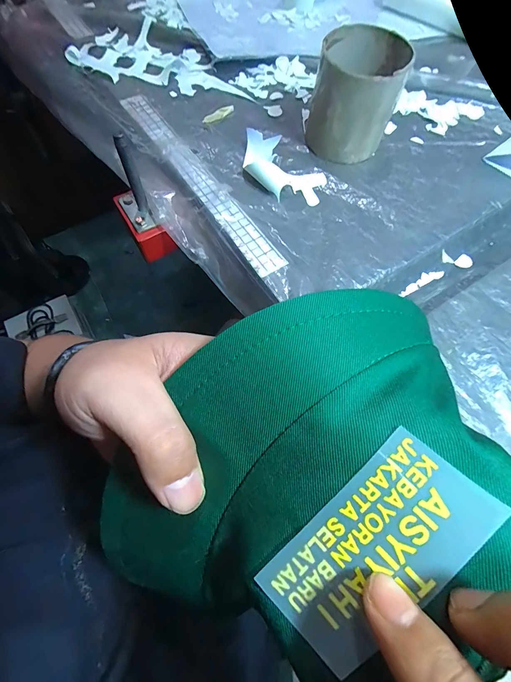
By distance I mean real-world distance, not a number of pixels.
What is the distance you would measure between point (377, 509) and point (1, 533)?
0.197 metres

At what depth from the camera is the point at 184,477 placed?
4.53 inches

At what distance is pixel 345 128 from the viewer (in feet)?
1.097

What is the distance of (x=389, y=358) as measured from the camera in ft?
0.386

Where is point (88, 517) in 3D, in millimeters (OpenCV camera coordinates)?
(-116, 123, 219)

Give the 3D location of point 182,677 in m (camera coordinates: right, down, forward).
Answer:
(-0.047, 0.216, 0.201)

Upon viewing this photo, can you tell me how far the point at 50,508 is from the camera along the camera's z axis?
20.0cm

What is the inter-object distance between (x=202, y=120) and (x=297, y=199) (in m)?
0.166

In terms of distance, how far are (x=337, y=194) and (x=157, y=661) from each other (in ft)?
1.341

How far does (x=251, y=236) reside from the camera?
1.039 feet

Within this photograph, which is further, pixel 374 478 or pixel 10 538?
pixel 10 538

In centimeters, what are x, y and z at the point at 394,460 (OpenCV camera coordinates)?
(4.3, 3.7, 9.7)

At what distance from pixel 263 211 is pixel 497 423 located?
0.281m

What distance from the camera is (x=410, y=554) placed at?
0.091 m

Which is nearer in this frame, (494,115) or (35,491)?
(35,491)

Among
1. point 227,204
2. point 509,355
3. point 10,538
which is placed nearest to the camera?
point 10,538

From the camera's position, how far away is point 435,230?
0.320 meters

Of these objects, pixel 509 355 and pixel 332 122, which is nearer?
pixel 509 355

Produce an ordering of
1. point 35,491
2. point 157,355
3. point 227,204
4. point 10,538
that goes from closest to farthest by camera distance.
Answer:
point 157,355, point 10,538, point 35,491, point 227,204

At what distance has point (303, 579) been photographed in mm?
99

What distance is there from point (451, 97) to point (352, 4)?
0.921 feet

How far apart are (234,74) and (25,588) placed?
22.35 inches

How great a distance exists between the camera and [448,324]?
27.5 centimetres
